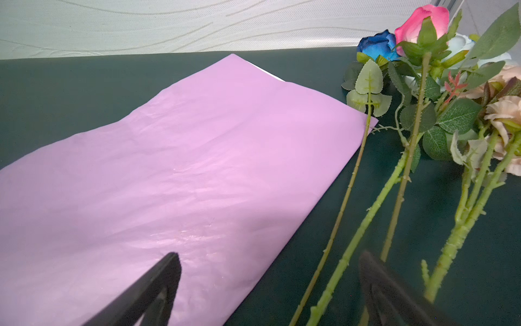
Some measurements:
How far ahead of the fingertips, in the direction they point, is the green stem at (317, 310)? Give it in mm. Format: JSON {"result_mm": 9}
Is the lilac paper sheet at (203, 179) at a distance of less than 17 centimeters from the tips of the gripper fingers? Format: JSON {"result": true}
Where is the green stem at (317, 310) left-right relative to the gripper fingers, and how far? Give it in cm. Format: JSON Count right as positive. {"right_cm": 3.9}
